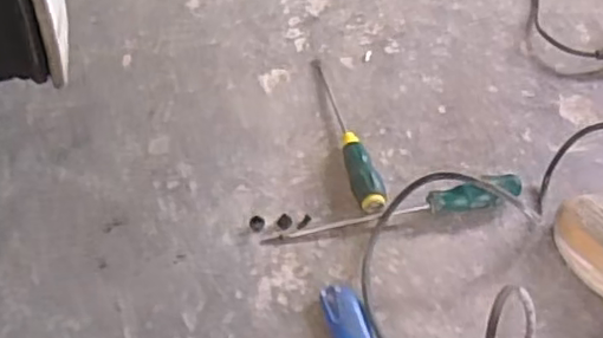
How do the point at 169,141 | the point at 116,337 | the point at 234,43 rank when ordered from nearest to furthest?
1. the point at 116,337
2. the point at 169,141
3. the point at 234,43

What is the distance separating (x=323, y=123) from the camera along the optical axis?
831 mm

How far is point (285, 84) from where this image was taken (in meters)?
0.876

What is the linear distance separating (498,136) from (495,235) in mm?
141

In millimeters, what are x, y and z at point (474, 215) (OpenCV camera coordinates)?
(179, 48, 729)

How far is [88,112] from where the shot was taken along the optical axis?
84.2cm

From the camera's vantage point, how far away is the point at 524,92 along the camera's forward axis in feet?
2.802

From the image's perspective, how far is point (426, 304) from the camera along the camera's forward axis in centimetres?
66.6

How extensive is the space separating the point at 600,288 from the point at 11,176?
2.005 feet

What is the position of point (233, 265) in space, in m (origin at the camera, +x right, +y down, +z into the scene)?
(-0.065, 0.093, 0.705)

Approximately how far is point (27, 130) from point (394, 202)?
1.377 feet

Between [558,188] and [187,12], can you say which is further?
[187,12]

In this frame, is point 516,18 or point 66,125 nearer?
point 66,125

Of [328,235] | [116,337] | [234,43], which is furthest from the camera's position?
[234,43]

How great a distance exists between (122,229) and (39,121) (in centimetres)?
18.9

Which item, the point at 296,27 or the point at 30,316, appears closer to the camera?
the point at 30,316

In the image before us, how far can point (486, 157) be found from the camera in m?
0.787

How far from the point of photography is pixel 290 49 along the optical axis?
0.919 meters

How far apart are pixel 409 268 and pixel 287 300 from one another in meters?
0.121

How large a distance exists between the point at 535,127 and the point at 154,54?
0.482 metres

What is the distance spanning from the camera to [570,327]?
2.131 ft

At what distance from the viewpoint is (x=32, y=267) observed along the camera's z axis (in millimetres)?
715

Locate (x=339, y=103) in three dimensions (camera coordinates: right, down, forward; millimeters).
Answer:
(47, -79, 854)
